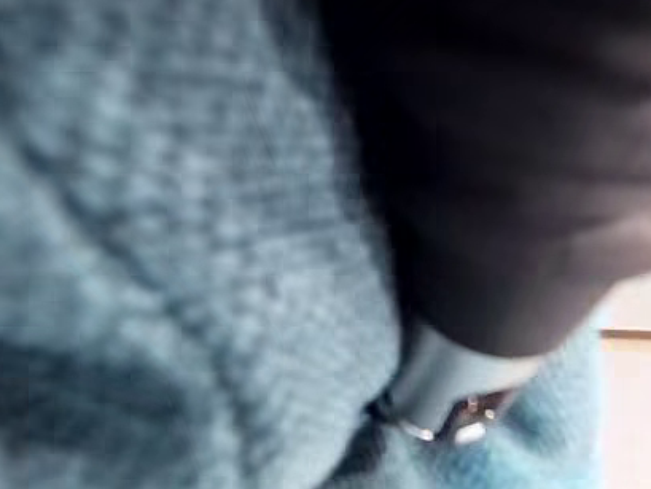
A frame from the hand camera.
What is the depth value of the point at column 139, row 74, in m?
0.044 m
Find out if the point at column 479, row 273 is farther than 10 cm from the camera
No
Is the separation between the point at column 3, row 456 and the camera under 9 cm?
Yes
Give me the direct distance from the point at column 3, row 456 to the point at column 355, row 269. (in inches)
1.6 in
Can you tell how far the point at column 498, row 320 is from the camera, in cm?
6.8 cm
